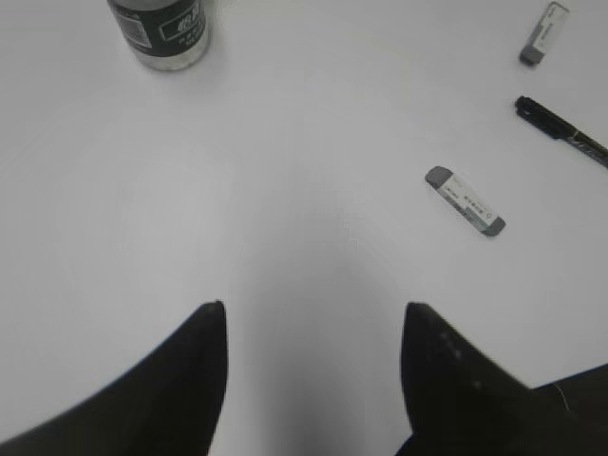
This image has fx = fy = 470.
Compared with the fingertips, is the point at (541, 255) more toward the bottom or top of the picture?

top

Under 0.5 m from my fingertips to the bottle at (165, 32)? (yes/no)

yes

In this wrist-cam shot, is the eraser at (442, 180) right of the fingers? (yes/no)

yes

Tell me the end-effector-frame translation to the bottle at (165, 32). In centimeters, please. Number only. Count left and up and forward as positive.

9.3, 7.5, 22.2

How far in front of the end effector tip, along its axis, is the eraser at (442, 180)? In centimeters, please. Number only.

23.1

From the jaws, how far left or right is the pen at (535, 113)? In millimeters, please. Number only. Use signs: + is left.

-172

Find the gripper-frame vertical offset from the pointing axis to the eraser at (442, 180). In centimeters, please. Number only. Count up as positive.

-2.6

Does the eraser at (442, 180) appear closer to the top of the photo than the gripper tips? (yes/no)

yes

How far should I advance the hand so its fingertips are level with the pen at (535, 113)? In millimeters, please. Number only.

266

